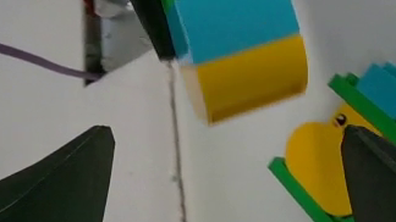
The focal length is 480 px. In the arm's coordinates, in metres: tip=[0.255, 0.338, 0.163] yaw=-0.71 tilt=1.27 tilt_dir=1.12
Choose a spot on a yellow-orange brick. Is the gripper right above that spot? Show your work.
Yellow-orange brick: pixel (246, 76)
Where the gripper would land: (227, 139)
Gap right in the picture ≈ 0.017 m
Gap up in the picture ≈ 0.014 m
Picture right, in the arm's axes = (cos(yaw), sin(yaw)) = (cos(-0.71), sin(-0.71)) = (0.758, -0.652)
Picture up, in the arm's axes = (-sin(yaw), cos(yaw)) = (0.652, 0.758)
Move = gap right · picture right + gap up · picture up = 0.017 · (0.758, -0.652) + 0.014 · (0.652, 0.758) = (0.022, 0.000) m
New position = tip + move = (0.255, 0.338) + (0.022, 0.000) = (0.277, 0.338) m
Distance to move = √(0.022² + 0.000²) = 0.022 m
Lined up (within 0.02 m)? 0.022 ≥ 0.02, so no
